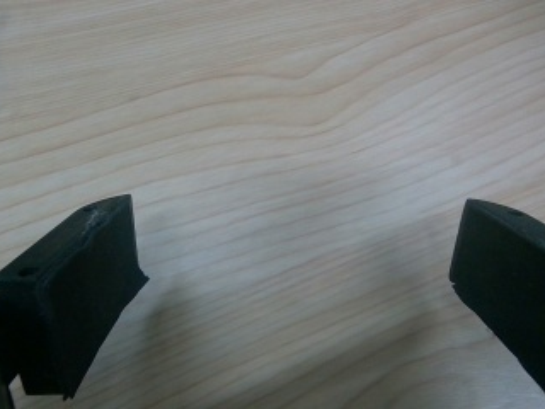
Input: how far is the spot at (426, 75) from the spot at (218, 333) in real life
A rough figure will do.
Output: 5 in
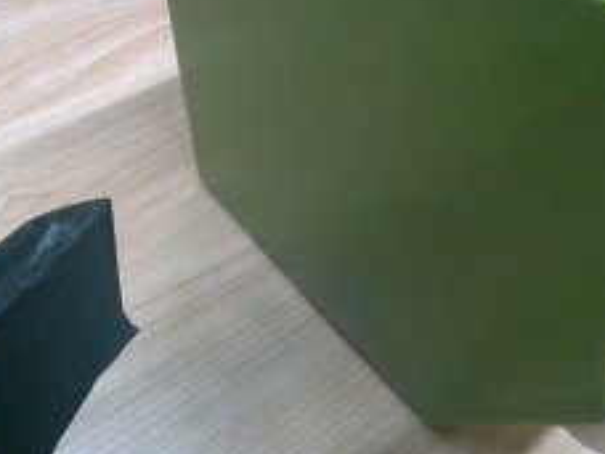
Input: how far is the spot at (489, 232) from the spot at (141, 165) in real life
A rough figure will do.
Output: 6 in
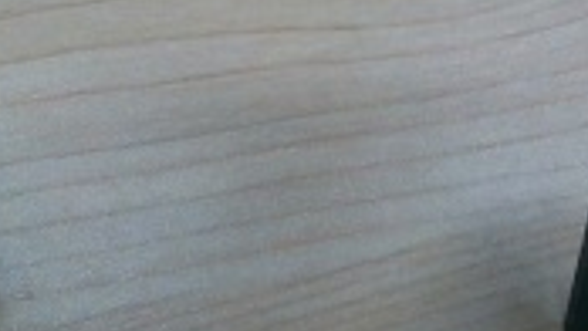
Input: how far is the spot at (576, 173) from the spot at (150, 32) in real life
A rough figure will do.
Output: 3 in
